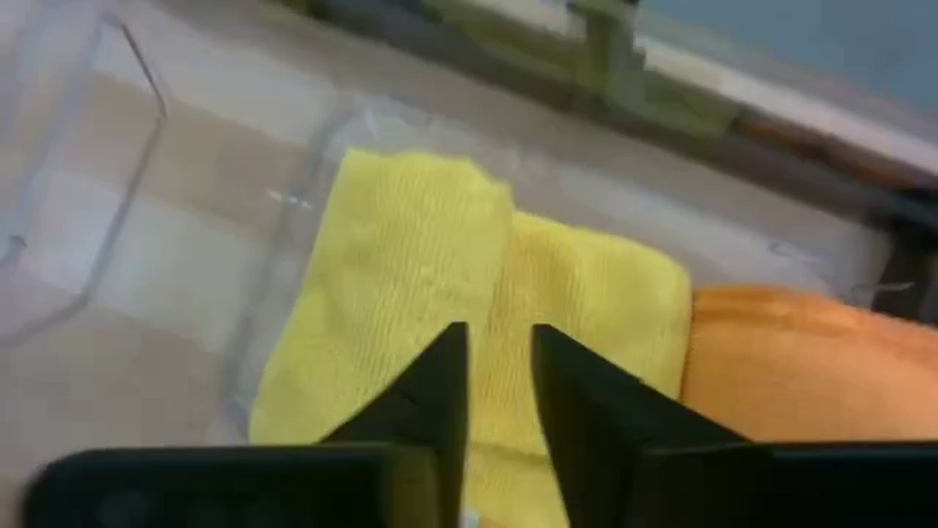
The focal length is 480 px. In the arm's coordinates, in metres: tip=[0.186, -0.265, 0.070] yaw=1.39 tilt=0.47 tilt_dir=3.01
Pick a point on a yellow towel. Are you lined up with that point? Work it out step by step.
Yellow towel: pixel (431, 257)
Going straight down, the gripper lands at: (499, 330)
Gap right in the image: about -0.023 m
Gap up in the image: about 0.023 m
Image right, in the arm's axes = (cos(yaw), sin(yaw)) = (cos(1.39), sin(1.39)) = (0.180, 0.984)
Image up, in the arm's axes = (-sin(yaw), cos(yaw)) = (-0.984, 0.180)
Move = gap right * image right + gap up * image up = -0.023 * (0.180, 0.984) + 0.023 * (-0.984, 0.180) = (-0.027, -0.018) m
New position = tip + move = (0.186, -0.265) + (-0.027, -0.018) = (0.159, -0.283) m
Length of the move = sqrt((-0.027)^2 + (-0.018)^2) = 0.032 m
Lined up (within 0.02 m)? 0.032 >= 0.02, so no
